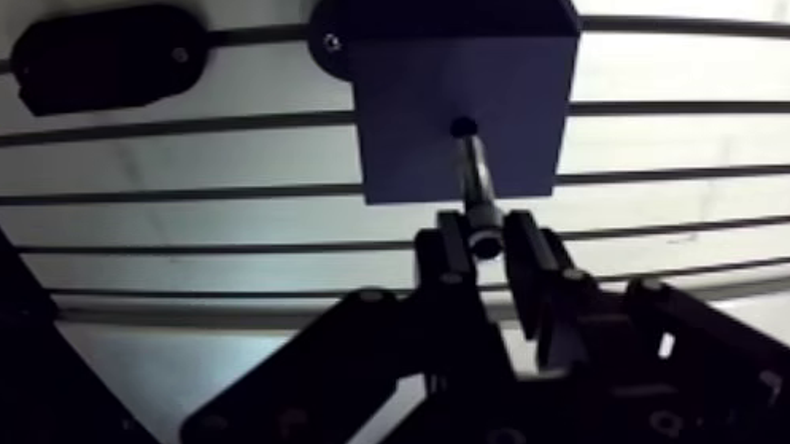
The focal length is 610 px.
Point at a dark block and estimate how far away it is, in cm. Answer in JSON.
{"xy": [463, 24], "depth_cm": 19.2}
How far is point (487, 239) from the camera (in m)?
0.170
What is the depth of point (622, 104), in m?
0.295
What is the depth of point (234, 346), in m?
0.436
